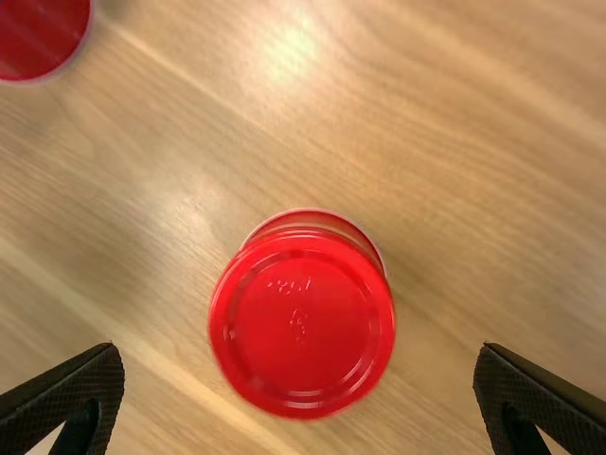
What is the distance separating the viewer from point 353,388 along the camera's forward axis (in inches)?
4.67

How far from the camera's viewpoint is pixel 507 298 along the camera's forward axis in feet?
0.740

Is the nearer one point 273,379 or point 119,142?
point 273,379

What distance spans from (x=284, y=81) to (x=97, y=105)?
4.99 inches

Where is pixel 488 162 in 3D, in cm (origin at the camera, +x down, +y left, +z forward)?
(-4.2, -12.0, 22.9)

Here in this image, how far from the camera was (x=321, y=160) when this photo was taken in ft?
0.771

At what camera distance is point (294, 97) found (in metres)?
0.237

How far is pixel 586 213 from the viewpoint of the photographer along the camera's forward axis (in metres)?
0.225

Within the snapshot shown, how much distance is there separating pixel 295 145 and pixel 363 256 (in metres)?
0.134

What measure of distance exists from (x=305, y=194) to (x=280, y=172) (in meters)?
0.021

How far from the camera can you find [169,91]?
0.794ft

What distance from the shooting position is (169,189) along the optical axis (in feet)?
0.787

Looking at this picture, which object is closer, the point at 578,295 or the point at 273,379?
the point at 273,379

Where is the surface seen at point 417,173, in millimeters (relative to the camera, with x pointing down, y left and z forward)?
(-35, -76, 231)

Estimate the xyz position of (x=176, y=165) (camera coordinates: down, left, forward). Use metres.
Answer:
(-0.042, 0.079, 0.240)

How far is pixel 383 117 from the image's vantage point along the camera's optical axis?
234 millimetres

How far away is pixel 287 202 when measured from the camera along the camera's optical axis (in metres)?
0.235

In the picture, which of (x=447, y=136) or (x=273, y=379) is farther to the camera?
(x=447, y=136)

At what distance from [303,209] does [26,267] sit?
0.622ft

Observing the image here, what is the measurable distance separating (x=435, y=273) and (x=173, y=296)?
16.7 cm
